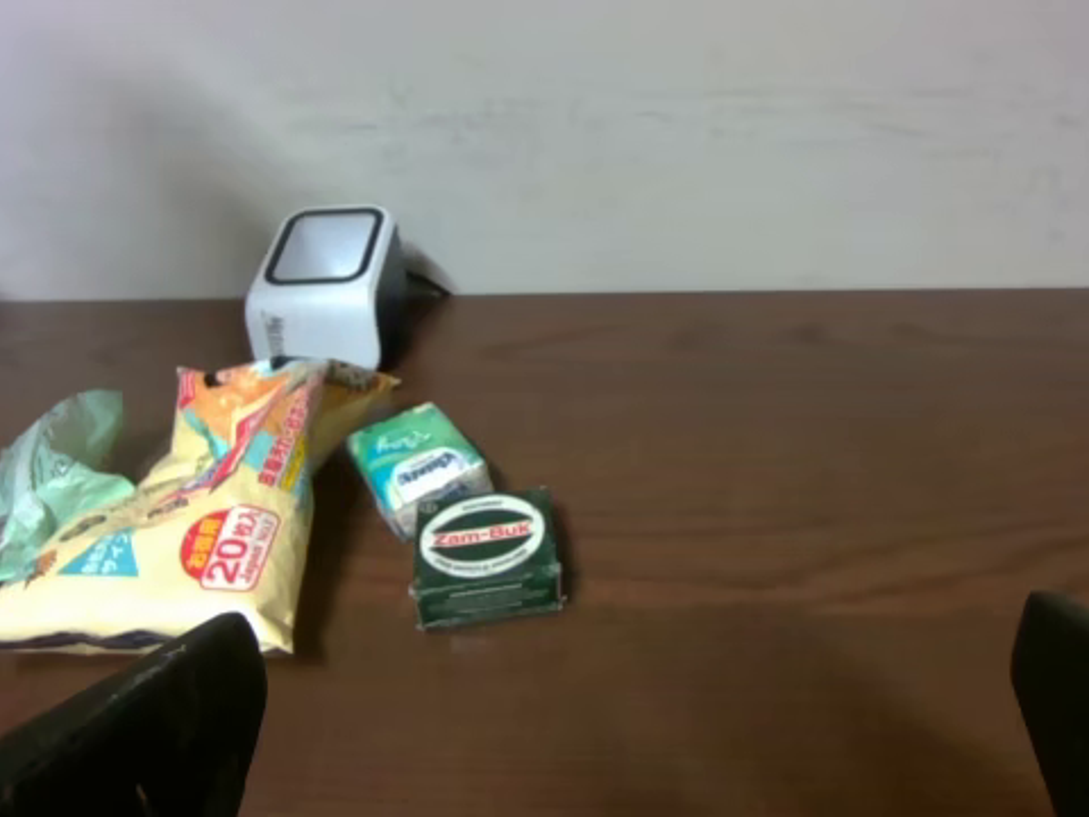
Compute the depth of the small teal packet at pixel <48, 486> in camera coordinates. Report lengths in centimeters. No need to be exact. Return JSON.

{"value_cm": 34}

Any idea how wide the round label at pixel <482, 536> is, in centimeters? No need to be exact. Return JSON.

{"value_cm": 6}

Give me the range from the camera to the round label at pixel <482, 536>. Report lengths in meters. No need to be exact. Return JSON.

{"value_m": 0.33}

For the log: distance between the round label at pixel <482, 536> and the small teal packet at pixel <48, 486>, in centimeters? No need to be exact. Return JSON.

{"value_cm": 21}

